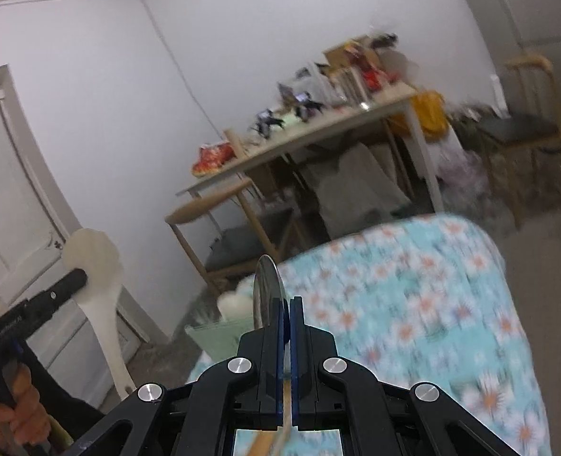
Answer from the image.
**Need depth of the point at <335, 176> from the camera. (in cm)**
159.6 cm

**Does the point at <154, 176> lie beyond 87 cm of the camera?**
yep

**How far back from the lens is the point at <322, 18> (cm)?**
182.8 cm

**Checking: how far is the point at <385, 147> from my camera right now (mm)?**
1587 mm

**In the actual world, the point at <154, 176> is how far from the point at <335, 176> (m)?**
1.241 m

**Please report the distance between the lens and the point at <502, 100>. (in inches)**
59.6 in

